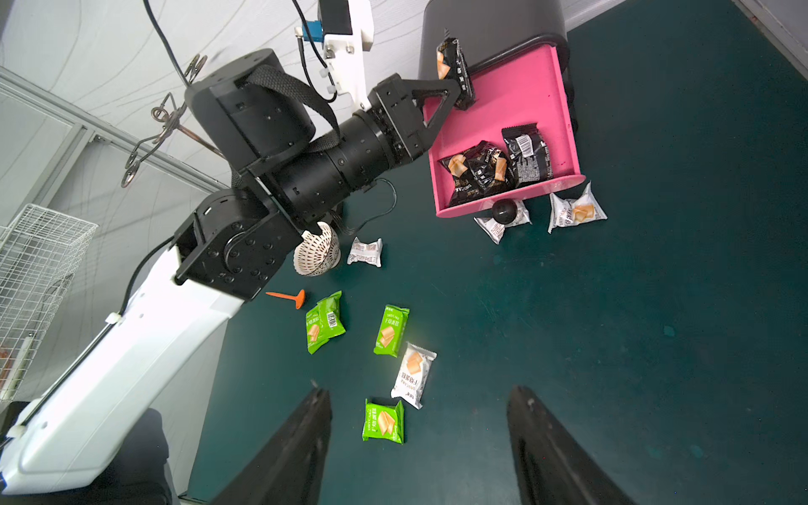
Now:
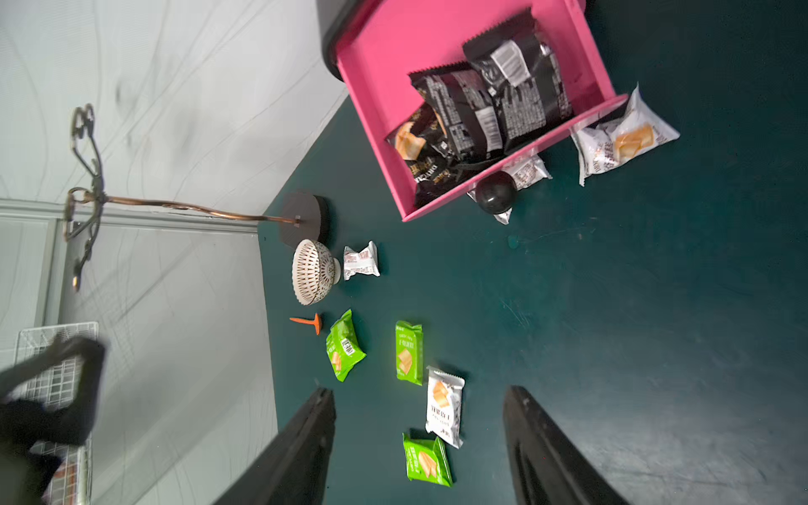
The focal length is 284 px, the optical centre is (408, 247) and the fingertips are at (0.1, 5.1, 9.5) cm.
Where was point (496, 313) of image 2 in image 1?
[473, 307]
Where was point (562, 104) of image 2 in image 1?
[548, 171]
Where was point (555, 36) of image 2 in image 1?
[549, 139]
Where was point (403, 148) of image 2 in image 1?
[453, 168]
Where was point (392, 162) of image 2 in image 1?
[441, 176]
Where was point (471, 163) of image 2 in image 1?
[497, 188]
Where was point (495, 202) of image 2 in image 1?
[503, 215]
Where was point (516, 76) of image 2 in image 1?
[526, 152]
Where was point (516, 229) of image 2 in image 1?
[500, 251]
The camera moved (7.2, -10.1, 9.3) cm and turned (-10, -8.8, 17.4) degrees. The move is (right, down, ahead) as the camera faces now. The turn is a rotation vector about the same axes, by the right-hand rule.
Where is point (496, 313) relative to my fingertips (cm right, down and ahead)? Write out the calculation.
Same point in image 1: (473, 307)
Lens distortion: small
Without the rotation = (473, 307) rotated by (10, 8.8, -17.4) degrees = (527, 229)
Shift in y = 229 - 313 = -84 px
Pixels from centre = 229 - 247 = -18 px
Depth = (focal length * move down - pixels from centre * move ahead) / shift = (284 * (-10.1) - (-18) * 9.3) / (-84) = (-2868.4 - (-167.4)) / (-84) = -2701 / (-84) = 32.2 cm
Right of the camera ≈ 10.0 cm
Down from the camera ≈ 6.9 cm
From the fingertips = (right, down, depth) - fingertips = (10.0, 6.9, 32.2) - (0.1, 5.1, 9.5) = (9.9, 1.8, 22.7) cm
Between the fingers? no
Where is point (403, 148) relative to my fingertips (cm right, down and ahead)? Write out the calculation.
Same point in image 1: (453, 168)
Lens distortion: small
Without the rotation = (453, 168) rotated by (10, 8.8, -17.4) degrees = (467, 90)
Shift in x = 467 - 403 = 64 px
Pixels from centre = 467 - 408 = 59 px
Depth = (focal length * move right - pixels from centre * move ahead) / shift = (284 * 7.2 - 59 * 9.3) / 64 = (2044.8 - 548.7) / 64 = 1496.1 / 64 = 23.4 cm
Right of the camera ≈ -0.4 cm
Down from the camera ≈ -7.6 cm
From the fingertips = (right, down, depth) - fingertips = (-0.4, -7.6, 23.4) - (0.1, 5.1, 9.5) = (-0.5, -12.7, 13.9) cm
Between the fingers? no
